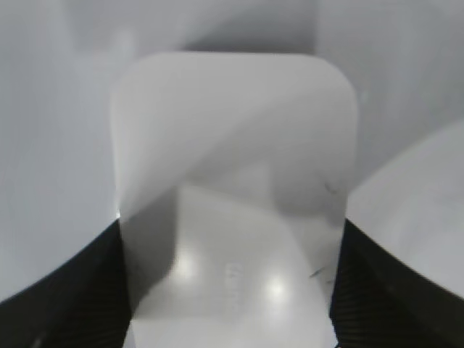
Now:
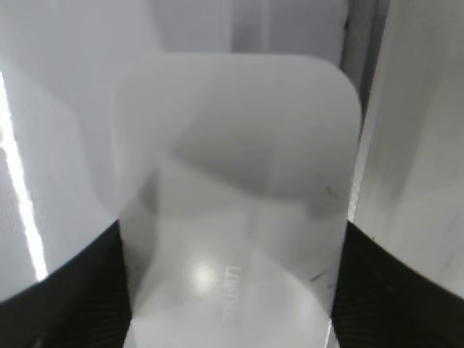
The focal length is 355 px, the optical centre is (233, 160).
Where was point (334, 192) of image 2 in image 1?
moved
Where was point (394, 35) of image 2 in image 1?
out of view
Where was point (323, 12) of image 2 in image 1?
out of view
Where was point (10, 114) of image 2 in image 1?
out of view
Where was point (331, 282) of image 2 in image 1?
moved
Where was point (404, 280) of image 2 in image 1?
on the gripper
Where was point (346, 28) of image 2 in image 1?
out of view
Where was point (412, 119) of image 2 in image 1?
out of view
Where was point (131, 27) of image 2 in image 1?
out of view
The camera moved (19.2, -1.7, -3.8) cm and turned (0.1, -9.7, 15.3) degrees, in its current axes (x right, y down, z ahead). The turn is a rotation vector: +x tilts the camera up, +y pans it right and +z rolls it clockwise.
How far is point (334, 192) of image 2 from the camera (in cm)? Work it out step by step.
Same point in image 1: it moved, so can't triangulate
Depth ≈ 9.2 cm
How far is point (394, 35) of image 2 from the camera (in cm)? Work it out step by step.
Same point in image 1: out of view, so can't triangulate
Depth ≈ 13.8 cm
